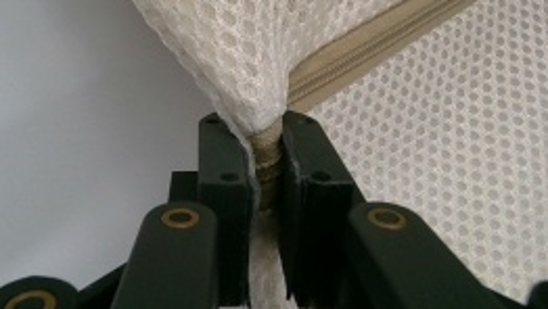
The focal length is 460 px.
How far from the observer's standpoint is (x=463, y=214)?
165 mm

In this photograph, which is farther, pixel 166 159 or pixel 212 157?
pixel 166 159

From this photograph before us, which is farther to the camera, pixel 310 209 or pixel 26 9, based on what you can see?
pixel 26 9

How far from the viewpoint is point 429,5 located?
6.84 inches

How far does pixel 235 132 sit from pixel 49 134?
7.0 cm

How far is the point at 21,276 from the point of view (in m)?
0.12

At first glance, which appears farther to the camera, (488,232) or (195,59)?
(488,232)

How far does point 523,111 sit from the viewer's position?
0.19 metres

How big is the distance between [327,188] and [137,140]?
3.36 inches

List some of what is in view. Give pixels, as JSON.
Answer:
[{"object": "zipper band", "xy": [436, 7]}]

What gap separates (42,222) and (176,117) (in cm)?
5.5

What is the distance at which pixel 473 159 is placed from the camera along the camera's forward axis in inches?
6.79

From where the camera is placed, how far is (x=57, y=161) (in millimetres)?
132

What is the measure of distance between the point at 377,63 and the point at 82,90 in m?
0.10

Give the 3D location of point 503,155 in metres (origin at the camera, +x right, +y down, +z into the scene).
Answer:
(0.082, 0.000, 0.178)

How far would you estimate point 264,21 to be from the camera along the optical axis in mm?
98

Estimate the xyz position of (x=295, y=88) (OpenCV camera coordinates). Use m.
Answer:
(0.006, -0.019, 0.134)

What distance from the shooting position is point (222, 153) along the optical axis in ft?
0.29
